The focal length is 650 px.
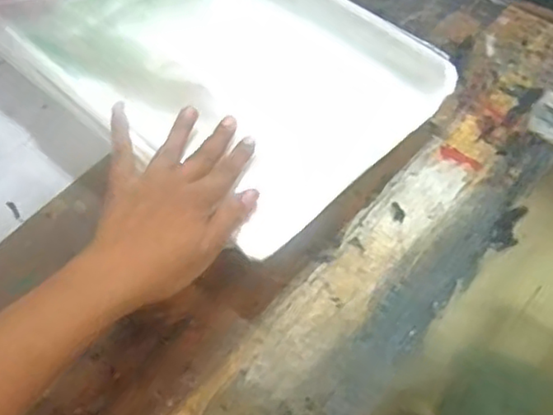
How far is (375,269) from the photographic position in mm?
552

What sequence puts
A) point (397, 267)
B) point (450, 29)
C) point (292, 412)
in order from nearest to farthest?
1. point (292, 412)
2. point (397, 267)
3. point (450, 29)

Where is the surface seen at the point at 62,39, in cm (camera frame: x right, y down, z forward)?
(-21.8, -17.1, 64.6)

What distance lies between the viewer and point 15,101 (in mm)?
633

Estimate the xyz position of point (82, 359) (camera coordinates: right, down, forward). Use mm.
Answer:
(-151, 118, 502)

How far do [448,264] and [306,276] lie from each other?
4.66 inches

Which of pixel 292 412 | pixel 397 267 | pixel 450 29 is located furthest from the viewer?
pixel 450 29

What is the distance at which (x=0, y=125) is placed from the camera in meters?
0.624

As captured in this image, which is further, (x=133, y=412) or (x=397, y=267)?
(x=397, y=267)

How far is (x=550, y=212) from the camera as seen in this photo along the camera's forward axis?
0.585 meters

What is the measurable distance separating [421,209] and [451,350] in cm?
12.7

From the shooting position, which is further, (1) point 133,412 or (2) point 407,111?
(2) point 407,111

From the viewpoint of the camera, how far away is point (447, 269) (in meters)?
0.553

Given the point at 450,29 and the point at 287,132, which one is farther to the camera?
the point at 450,29

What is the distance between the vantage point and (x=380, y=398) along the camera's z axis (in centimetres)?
49.2

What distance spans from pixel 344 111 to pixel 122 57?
230 mm

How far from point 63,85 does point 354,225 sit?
31.9cm

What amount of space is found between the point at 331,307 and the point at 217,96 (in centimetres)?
23.4

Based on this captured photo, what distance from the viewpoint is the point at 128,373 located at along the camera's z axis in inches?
19.83

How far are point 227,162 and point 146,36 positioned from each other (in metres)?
0.206

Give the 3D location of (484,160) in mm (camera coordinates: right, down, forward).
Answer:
(189, -43, 610)

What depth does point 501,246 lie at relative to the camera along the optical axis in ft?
1.854

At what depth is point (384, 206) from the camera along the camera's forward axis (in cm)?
58.4
